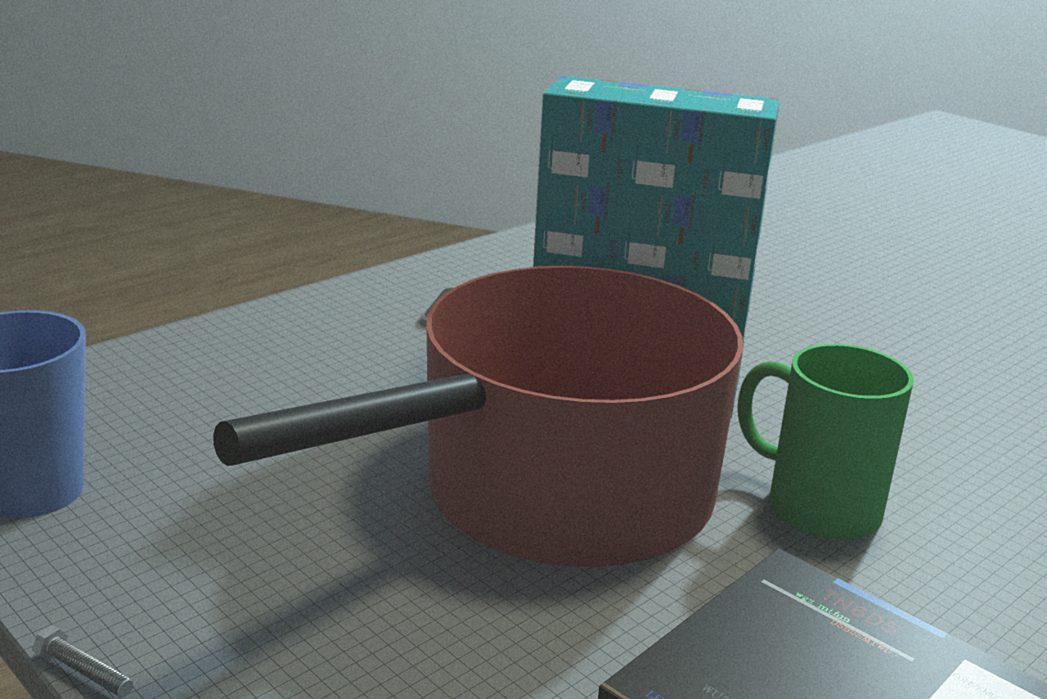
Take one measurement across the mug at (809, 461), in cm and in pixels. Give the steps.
Physical span ≈ 12.3 cm
Edges: (795, 528), (836, 344)
Span in the image = √((836 − 795)² + (528 − 344)²) = 189 px
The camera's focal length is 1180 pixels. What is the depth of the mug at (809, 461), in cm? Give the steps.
Depth = focal length × physical span ÷ span in the image = 1180 × 12.3 ÷ 189 = 76.8 cm
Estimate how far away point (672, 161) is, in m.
0.812
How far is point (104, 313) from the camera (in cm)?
277.7
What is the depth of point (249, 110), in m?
3.482
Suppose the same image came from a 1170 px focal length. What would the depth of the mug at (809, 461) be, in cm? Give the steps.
Depth = focal length × physical span ÷ span in the image = 1170 × 12.3 ÷ 189 = 76.1 cm
